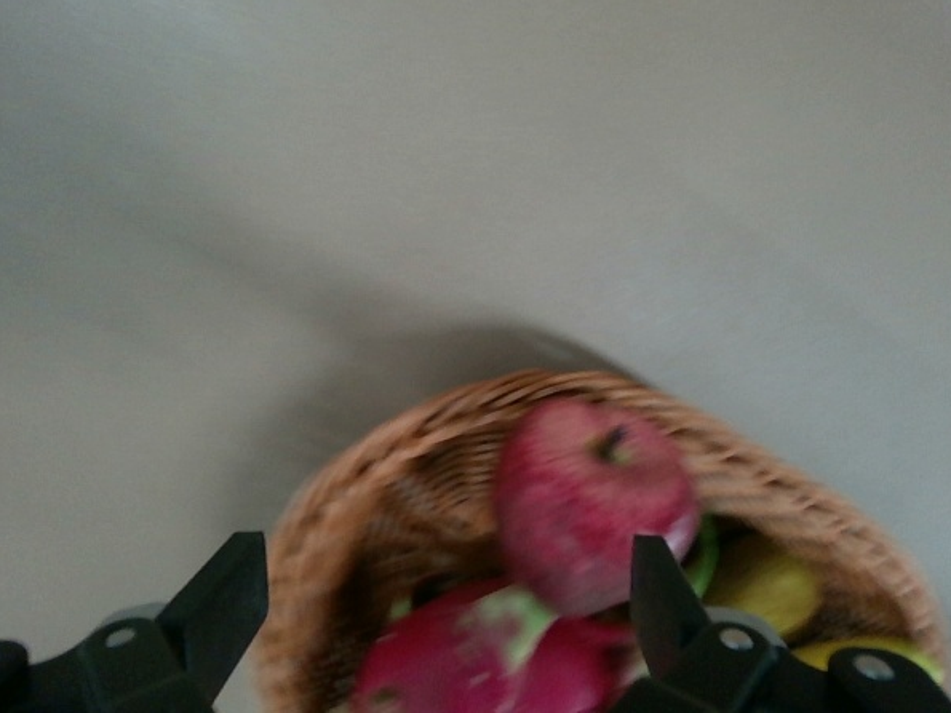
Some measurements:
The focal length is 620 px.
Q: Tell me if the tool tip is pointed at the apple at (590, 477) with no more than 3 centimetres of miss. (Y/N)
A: N
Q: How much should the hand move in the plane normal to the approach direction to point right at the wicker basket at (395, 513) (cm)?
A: left: 3.2 centimetres, then down: 2.9 centimetres
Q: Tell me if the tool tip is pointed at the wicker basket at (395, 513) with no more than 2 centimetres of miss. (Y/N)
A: N
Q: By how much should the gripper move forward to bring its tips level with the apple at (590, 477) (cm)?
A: about 6.8 centimetres
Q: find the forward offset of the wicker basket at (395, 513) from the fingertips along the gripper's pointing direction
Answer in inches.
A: about 4.6 inches
